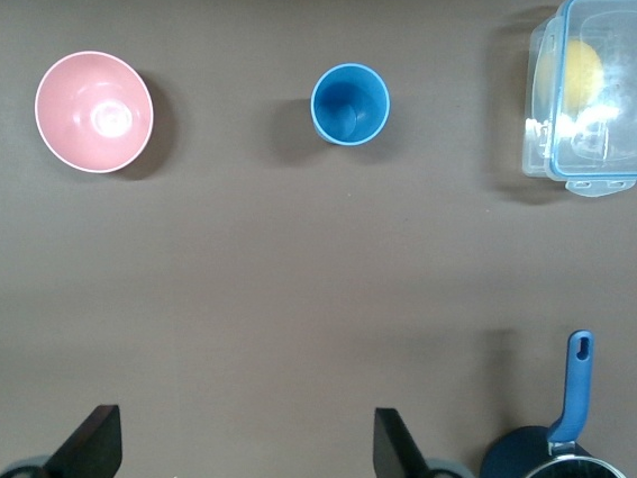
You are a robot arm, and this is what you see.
From the lens, the pink bowl at pixel (93, 106) is about 0.54 m away.
From the viewpoint of this photo, the blue cup at pixel (351, 97) is 0.53 m away.
The estimated width of the pink bowl at pixel (93, 106) is 0.13 m.
